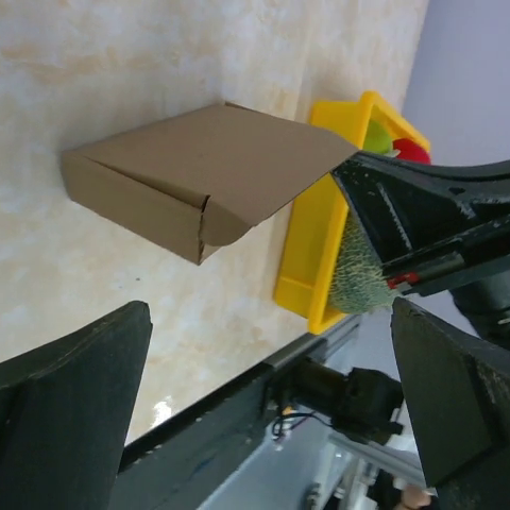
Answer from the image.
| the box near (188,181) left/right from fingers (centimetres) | 3 to the left |
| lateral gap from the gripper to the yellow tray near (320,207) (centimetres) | 5 to the right |
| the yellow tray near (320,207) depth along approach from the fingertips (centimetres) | 22 |
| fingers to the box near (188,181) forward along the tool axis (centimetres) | 6 |
